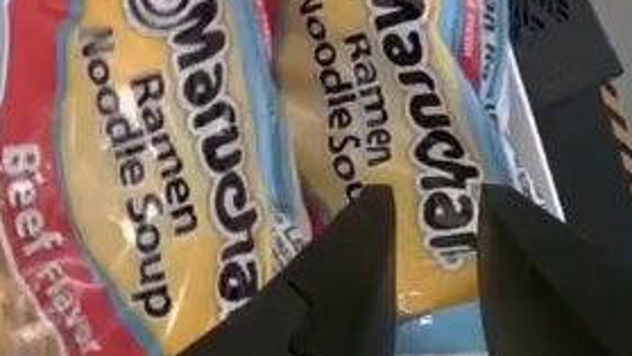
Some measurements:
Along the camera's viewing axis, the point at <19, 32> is 7 inches out.
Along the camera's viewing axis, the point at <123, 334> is 7 inches out.
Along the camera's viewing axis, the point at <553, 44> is 25 inches out.
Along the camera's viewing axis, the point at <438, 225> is 7 inches out.
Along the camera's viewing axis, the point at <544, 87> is 25 inches out.
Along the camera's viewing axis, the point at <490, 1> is 7 inches out.
